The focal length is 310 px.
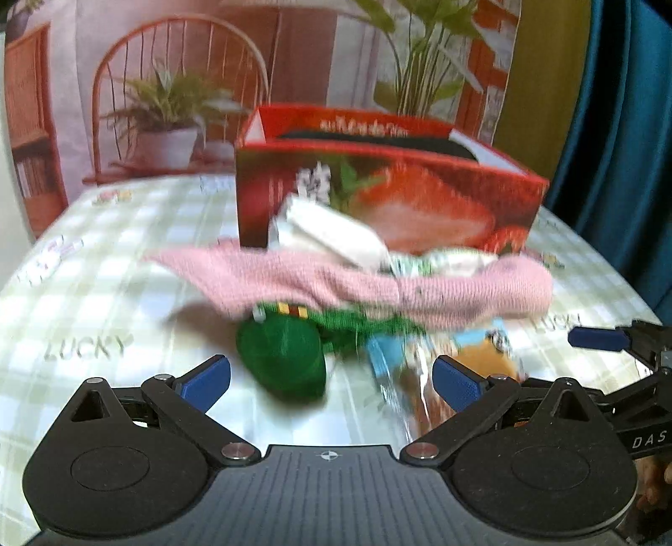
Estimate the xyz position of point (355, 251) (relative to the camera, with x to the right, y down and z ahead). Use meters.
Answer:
(0.019, -0.023, 0.233)

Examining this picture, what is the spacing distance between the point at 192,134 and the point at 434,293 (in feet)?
1.826

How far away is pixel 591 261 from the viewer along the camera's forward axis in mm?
389

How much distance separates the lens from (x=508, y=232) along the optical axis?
280mm

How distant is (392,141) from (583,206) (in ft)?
2.298

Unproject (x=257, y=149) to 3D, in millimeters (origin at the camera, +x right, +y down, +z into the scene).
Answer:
(-51, -94, 204)

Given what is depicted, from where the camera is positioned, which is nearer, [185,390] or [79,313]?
[185,390]

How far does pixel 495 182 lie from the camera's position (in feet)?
0.793

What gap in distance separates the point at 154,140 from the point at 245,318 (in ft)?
1.825

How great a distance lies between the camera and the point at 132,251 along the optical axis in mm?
293

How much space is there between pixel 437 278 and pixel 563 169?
713 mm

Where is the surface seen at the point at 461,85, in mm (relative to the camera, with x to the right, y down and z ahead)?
(268, -400, 505)

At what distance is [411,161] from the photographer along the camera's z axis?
224mm

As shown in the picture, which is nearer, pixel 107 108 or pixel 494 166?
pixel 494 166

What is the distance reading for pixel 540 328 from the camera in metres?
0.262

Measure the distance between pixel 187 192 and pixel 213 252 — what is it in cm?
26.5

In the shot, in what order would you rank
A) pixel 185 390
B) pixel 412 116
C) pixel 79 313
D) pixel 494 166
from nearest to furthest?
pixel 185 390, pixel 79 313, pixel 494 166, pixel 412 116

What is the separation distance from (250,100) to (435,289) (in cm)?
50.3

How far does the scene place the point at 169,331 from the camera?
0.727 feet

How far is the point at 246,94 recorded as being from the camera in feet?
1.639

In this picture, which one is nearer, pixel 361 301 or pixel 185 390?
pixel 185 390

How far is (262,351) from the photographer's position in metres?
0.171

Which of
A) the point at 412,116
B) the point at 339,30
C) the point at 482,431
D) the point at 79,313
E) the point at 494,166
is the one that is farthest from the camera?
the point at 412,116
